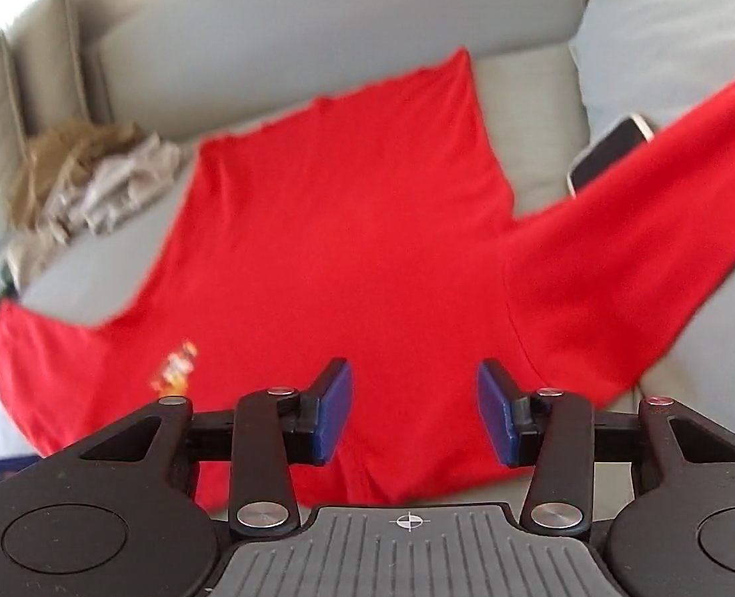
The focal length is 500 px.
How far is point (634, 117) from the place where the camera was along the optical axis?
322 millimetres

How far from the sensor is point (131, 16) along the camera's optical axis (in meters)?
0.77

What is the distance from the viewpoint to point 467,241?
0.34 meters

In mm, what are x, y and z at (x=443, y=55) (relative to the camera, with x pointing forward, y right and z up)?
(598, 96, 322)

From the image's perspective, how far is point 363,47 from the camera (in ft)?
2.08

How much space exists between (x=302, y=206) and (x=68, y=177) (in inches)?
19.31

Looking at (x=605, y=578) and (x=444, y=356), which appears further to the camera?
(x=444, y=356)

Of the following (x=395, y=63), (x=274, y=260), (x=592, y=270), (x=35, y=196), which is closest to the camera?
(x=592, y=270)

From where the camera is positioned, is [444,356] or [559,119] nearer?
[444,356]

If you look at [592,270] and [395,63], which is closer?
[592,270]

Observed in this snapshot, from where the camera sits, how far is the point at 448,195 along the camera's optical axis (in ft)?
1.31

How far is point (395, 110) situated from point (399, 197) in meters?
0.17

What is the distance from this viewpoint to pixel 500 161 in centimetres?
41.7

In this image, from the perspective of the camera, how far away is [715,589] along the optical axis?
0.04 m

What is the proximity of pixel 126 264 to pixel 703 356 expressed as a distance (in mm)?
580

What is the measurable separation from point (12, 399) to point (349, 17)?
2.102 ft

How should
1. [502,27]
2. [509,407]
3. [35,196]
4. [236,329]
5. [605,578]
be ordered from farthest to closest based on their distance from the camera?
[35,196] → [502,27] → [236,329] → [509,407] → [605,578]

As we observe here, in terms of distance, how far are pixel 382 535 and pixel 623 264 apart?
256 mm

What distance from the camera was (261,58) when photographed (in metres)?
0.70

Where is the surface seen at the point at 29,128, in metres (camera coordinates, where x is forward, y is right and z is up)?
(0.808, -0.707, 0.327)

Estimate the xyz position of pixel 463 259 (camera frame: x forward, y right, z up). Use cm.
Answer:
(32.7, 6.4, 2.6)

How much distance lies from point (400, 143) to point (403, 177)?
0.06m

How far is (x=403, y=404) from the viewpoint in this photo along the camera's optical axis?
0.27 m
